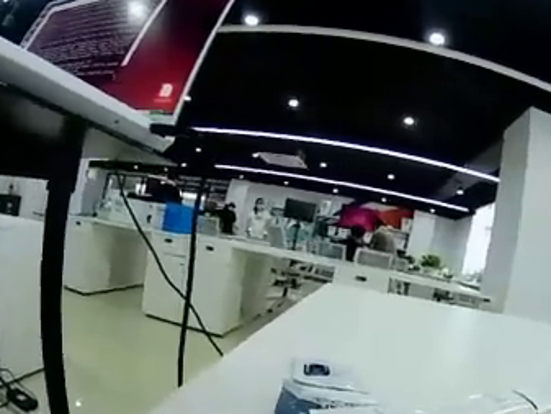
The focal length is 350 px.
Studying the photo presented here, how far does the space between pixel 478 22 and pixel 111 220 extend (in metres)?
3.398

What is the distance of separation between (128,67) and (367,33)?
2.693 metres

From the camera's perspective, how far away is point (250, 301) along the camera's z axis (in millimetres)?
3028

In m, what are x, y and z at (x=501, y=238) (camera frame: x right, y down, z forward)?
(1.911, 0.196, 2.502)

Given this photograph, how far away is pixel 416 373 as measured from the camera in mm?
295

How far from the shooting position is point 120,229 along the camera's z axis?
3220 mm

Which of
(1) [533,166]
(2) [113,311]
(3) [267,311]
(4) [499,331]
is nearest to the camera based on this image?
(4) [499,331]

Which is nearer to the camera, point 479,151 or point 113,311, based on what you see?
point 113,311

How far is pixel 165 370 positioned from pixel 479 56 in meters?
3.125

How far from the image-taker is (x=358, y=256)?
3.351 metres

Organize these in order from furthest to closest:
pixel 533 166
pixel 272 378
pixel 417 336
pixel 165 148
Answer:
pixel 533 166 → pixel 417 336 → pixel 165 148 → pixel 272 378

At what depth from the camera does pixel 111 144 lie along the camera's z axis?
26.8 cm

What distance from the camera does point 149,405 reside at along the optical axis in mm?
1329

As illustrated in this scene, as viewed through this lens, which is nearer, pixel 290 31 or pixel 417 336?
pixel 417 336

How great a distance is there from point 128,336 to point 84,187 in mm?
1872

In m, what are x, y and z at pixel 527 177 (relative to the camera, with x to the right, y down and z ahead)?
(1.946, -0.337, 2.219)

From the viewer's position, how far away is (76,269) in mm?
2851

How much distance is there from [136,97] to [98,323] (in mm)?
2456

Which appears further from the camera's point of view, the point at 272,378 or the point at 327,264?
the point at 327,264

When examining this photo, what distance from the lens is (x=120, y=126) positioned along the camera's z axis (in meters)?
0.236

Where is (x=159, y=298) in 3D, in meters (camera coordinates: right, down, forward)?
(-0.966, 0.687, 2.637)

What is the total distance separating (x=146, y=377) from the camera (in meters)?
1.604

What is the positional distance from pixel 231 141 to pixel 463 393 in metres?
4.928
